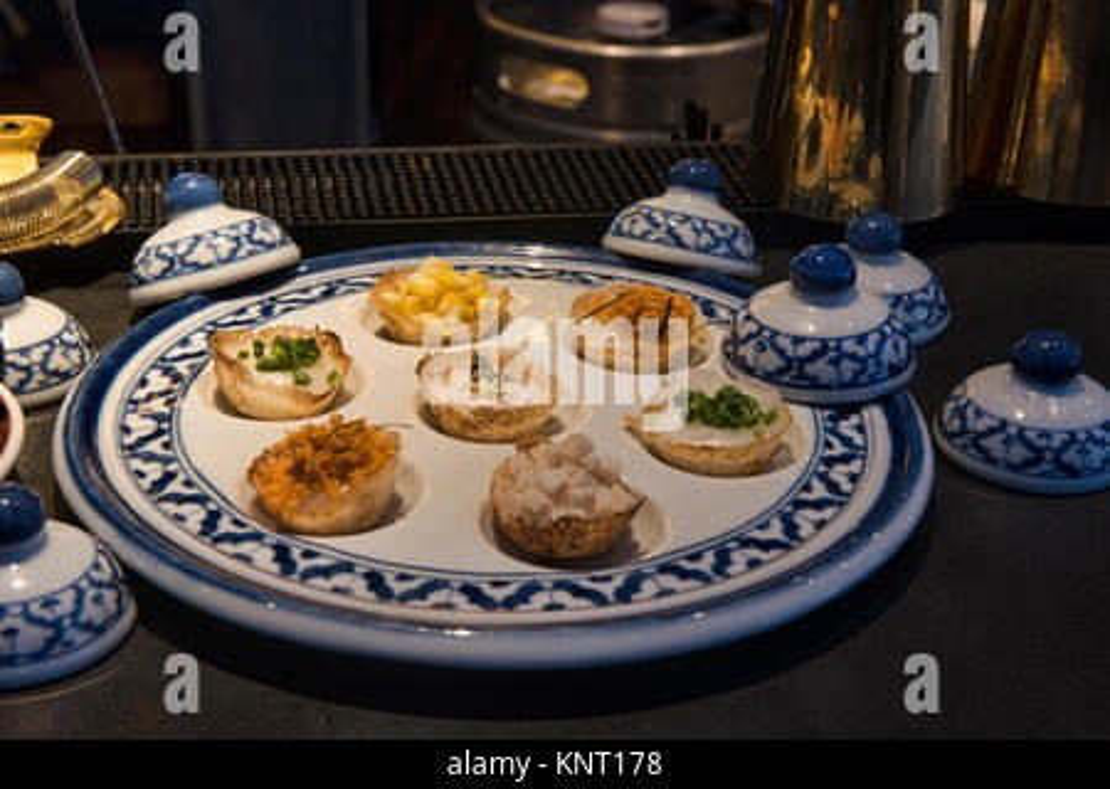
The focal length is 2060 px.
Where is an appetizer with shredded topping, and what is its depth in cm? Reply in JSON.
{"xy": [329, 477], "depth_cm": 67.5}
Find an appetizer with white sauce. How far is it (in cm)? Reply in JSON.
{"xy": [714, 425], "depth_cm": 73.0}
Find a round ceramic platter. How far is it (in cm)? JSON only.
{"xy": [440, 504], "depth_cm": 69.4}
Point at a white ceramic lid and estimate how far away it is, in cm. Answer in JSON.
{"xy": [820, 334], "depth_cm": 76.0}
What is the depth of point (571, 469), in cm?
67.7
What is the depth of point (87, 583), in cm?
62.0
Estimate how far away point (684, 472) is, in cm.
71.9
